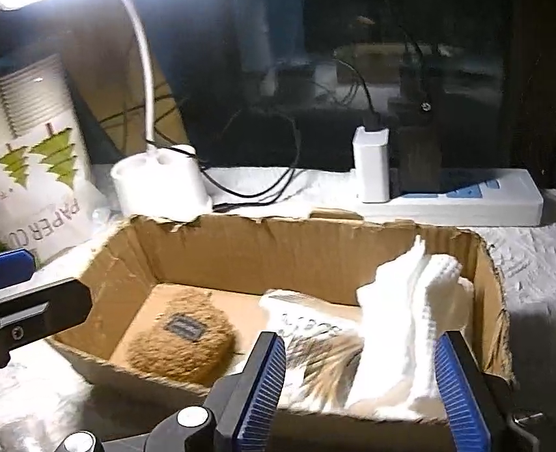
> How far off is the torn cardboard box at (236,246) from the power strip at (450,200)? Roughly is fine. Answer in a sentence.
The Euclidean distance from the power strip at (450,200) to the torn cardboard box at (236,246) measures 8 inches.
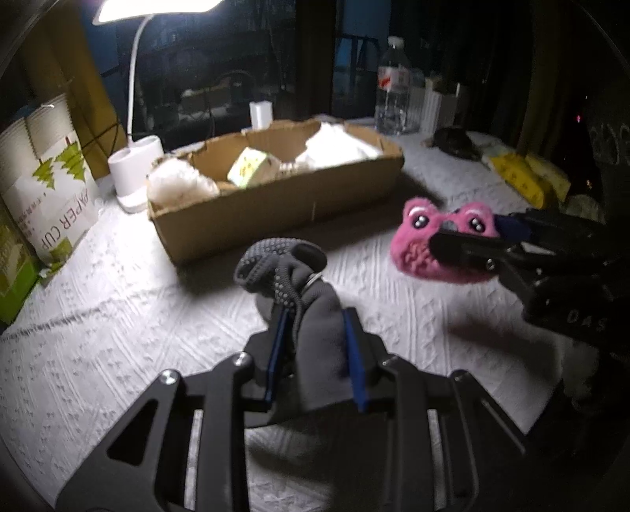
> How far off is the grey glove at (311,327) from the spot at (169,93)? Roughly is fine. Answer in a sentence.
The Euclidean distance from the spot at (169,93) to the grey glove at (311,327) measures 20 inches.
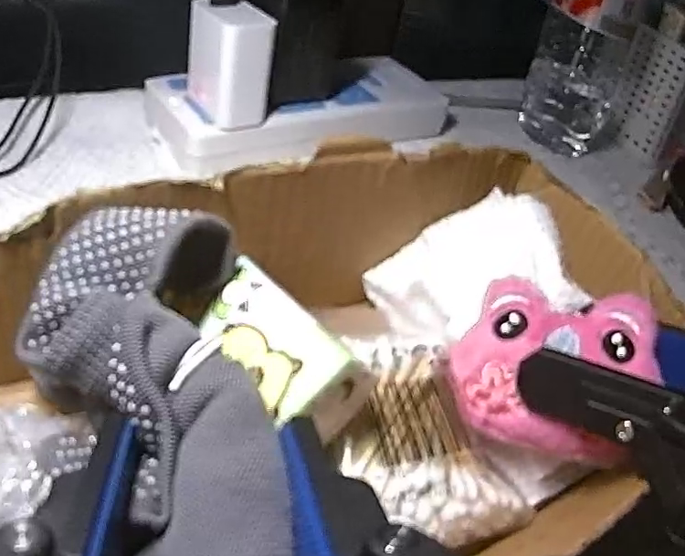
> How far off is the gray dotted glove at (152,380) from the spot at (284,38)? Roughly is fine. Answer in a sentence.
The Euclidean distance from the spot at (284,38) to the gray dotted glove at (152,380) measures 8 inches.
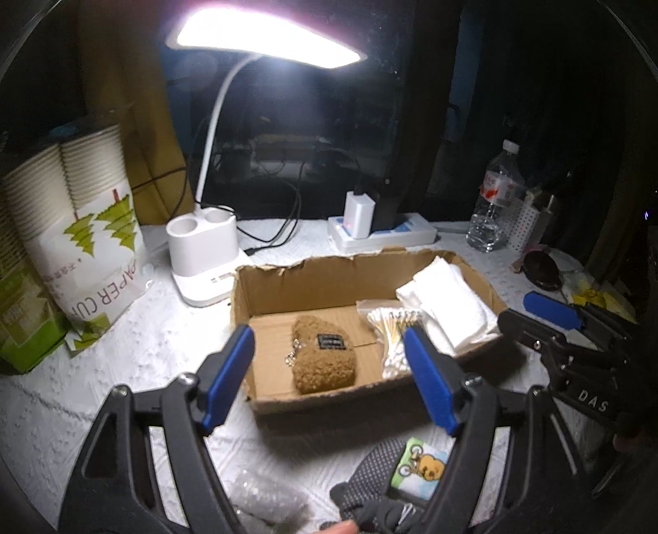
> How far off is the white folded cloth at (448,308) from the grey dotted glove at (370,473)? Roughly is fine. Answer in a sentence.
The Euclidean distance from the grey dotted glove at (370,473) to the white folded cloth at (448,308) measures 7 inches.
